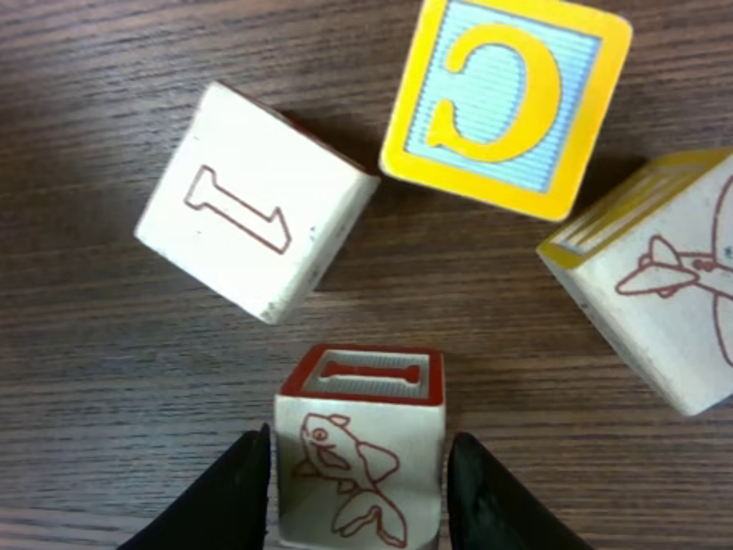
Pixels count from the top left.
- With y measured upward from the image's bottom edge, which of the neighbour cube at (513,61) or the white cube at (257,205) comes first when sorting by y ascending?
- the white cube
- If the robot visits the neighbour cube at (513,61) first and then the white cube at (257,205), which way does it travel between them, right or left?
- left
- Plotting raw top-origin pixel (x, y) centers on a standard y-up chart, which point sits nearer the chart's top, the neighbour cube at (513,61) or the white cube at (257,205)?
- the white cube
